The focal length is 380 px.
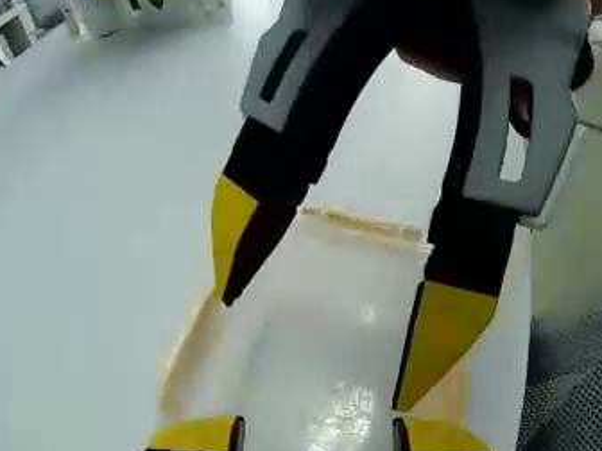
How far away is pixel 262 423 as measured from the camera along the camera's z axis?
197 mm

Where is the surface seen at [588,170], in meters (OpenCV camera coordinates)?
(1.324, -0.272, 1.378)

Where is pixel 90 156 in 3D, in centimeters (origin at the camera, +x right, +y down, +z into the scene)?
(-24.1, -8.0, 38.1)

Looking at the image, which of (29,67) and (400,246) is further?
(29,67)

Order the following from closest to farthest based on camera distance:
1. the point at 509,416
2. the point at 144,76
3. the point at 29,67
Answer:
the point at 509,416, the point at 144,76, the point at 29,67

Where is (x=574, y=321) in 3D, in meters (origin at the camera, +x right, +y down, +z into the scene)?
(0.168, 0.058, 0.185)

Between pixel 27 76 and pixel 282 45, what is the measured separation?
85.3 centimetres

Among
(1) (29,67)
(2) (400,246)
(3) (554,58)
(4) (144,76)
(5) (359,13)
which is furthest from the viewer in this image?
(1) (29,67)

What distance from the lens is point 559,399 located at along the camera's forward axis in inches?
7.19

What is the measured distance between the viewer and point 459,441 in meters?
0.079

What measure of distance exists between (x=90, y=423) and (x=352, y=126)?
333 millimetres

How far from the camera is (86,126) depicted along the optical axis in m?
0.427

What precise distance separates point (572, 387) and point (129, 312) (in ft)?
1.005

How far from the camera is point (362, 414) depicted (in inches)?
7.65

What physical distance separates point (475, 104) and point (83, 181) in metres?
0.384

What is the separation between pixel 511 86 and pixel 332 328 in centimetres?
18.3

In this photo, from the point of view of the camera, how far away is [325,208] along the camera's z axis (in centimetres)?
28.9

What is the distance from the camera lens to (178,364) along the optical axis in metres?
0.222

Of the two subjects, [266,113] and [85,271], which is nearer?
[266,113]

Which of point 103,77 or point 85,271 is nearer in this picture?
point 85,271

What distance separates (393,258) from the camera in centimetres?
25.7

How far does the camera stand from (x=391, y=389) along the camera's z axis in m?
0.201
